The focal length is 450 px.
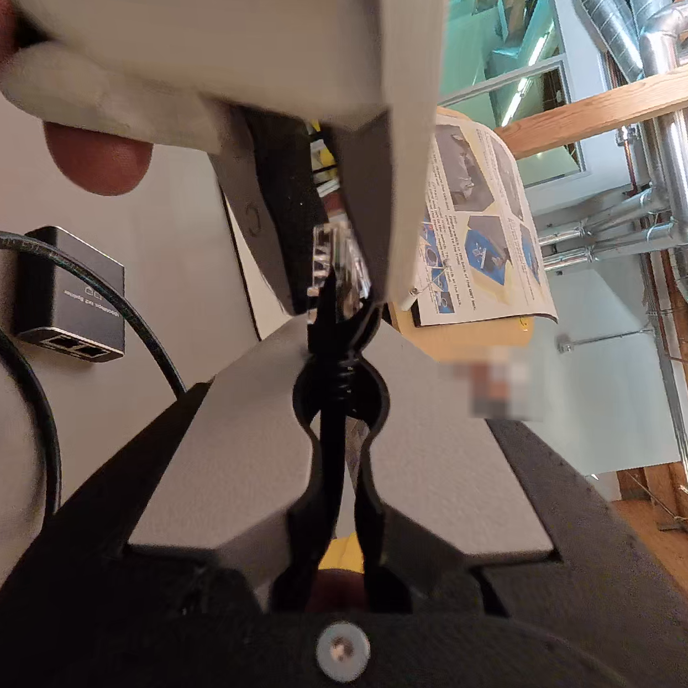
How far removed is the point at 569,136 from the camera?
8.391ft

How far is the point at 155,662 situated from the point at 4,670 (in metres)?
0.019

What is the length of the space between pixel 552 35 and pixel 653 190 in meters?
1.870

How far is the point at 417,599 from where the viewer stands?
78mm

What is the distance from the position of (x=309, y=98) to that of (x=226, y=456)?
0.059m

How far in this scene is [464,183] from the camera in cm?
58.8

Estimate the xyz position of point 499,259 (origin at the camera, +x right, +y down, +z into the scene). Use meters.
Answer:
(0.205, -0.112, 0.586)

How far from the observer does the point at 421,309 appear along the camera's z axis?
0.488 metres

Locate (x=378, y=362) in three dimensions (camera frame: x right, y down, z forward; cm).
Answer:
(0.8, 0.4, 10.3)

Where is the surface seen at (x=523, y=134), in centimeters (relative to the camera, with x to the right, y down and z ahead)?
(103.6, -121.6, 258.0)

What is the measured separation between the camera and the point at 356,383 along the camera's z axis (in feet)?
0.346

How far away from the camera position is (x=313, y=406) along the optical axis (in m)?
0.107

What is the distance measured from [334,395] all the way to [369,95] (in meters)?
0.061

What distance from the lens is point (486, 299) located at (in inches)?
21.90

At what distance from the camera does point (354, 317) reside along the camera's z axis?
0.099 metres

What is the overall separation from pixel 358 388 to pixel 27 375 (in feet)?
0.605

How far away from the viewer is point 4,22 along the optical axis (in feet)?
0.253
